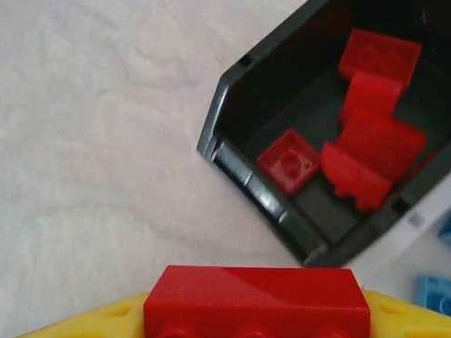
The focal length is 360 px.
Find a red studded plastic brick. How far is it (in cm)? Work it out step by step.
Location: (231, 331)
Edges: (145, 330), (368, 330)
Size in the image = 368 - 145 = 223 px
Physical size ≈ 4.7 cm
Distance = focal length * physical size / size in the image = 360 * 4.7 / 223 = 7.6 cm
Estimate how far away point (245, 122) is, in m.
0.245
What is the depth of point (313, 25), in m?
0.210
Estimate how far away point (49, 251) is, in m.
0.284
